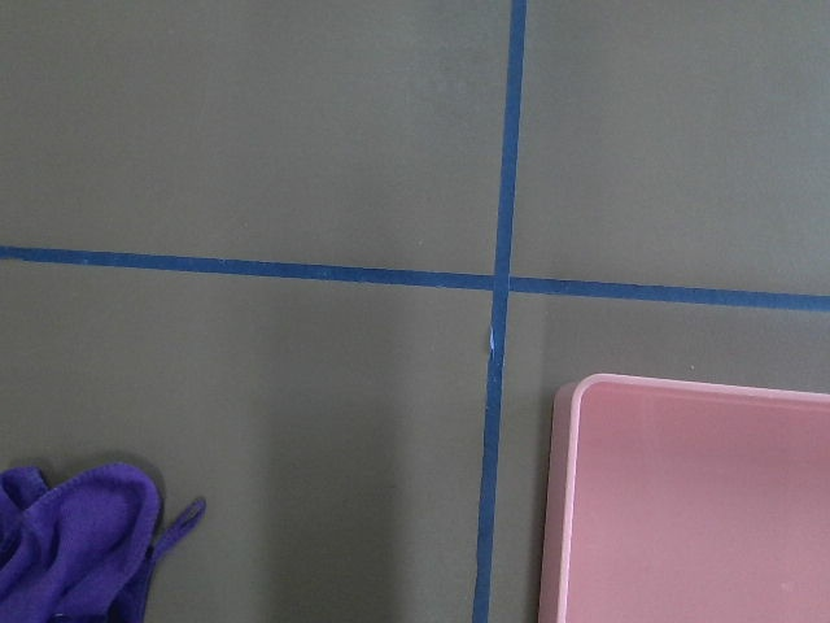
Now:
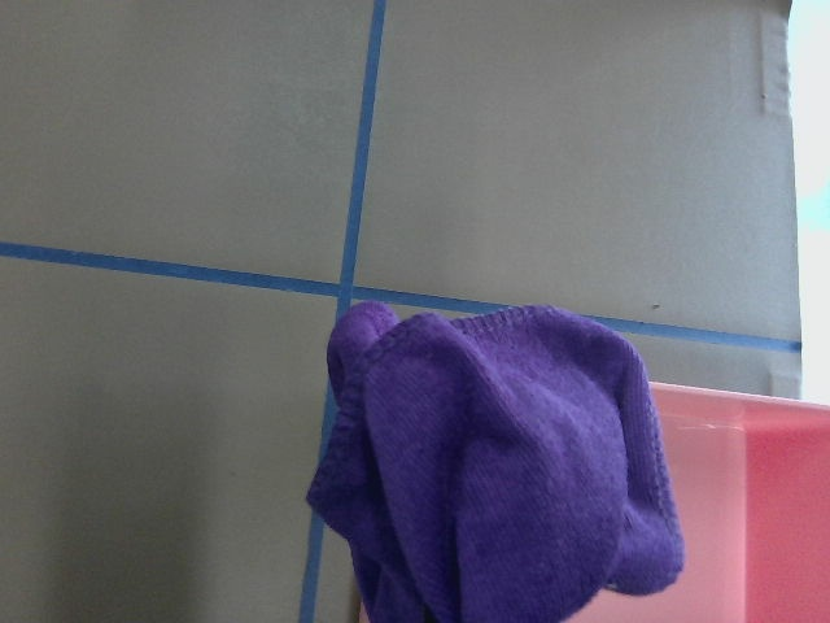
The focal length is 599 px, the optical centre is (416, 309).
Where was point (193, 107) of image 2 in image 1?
[324, 89]
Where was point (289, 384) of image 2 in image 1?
[446, 389]
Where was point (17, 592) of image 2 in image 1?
[202, 596]
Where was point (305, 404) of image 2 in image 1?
[464, 410]
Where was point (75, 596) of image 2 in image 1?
[254, 602]
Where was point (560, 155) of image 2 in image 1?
[765, 88]
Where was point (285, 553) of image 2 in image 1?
[453, 568]
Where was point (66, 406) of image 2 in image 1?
[229, 418]
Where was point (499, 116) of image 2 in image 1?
[681, 48]
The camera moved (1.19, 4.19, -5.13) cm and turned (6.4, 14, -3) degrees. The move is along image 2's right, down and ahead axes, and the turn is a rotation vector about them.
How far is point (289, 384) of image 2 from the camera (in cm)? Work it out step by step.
Match in image 1: (446, 389)
Lens distortion: small
With the camera's turn undone = (446, 389) rotated by (-6.4, -14, 3) degrees = (291, 459)
Parallax in y = 459 - 384 = 75 px
Pixels from centre = 459 - 309 = 150 px
Depth = (focal length * move down - pixels from centre * move ahead) / parallax = (599 * 4.19 - 150 * (-5.13)) / 75 = (2509.81 - (-769.5)) / 75 = 3279.31 / 75 = 43.7 cm
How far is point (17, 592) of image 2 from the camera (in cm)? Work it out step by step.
Match in image 1: (202, 596)
Lens distortion: small
With the camera's turn undone = (202, 596) rotated by (-6.4, -14, 3) degrees = (-27, 714)
Parallax in y = 714 - 592 = 122 px
Pixels from centre = 714 - 309 = 405 px
Depth = (focal length * move down - pixels from centre * move ahead) / parallax = (599 * 4.19 - 405 * (-5.13)) / 122 = (2509.81 - (-2077.65)) / 122 = 4587.46 / 122 = 37.6 cm
